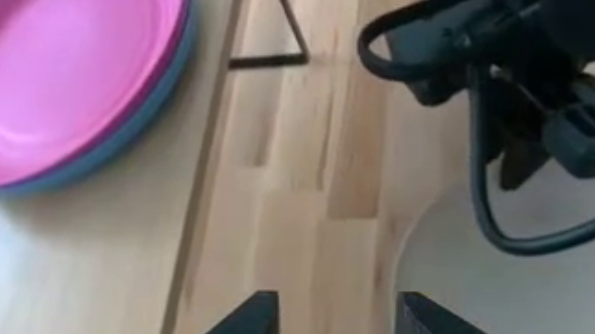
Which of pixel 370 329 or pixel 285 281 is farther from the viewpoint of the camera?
pixel 285 281

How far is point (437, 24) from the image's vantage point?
0.309 meters

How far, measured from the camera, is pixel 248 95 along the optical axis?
522mm

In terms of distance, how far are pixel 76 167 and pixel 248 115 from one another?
22.4 centimetres

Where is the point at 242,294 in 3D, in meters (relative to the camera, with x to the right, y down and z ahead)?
(-0.040, 0.094, 0.435)

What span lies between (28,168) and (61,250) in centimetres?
4.6

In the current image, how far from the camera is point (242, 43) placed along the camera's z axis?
55.1 centimetres

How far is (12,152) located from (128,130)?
0.073 m

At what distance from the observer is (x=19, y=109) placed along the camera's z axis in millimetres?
346

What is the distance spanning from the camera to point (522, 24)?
0.298 metres

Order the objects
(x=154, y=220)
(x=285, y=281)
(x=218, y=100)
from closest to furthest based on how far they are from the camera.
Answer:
(x=154, y=220), (x=218, y=100), (x=285, y=281)

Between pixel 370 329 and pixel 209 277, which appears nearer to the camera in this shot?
pixel 370 329

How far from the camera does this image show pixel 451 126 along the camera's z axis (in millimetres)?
453

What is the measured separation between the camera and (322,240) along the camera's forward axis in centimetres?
43.8

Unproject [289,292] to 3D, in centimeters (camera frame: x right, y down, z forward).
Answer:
(-0.6, 9.1, 42.6)

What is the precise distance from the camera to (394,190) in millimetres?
441

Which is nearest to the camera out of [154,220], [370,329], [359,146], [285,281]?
[154,220]

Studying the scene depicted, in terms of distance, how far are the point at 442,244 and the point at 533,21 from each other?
0.555ft

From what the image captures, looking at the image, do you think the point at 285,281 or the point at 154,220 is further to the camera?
the point at 285,281

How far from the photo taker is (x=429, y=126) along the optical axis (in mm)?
458

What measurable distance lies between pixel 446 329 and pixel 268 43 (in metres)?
0.477

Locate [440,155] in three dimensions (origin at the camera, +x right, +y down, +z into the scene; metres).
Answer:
(0.105, -0.007, 0.444)

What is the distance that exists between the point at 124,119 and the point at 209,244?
0.596ft
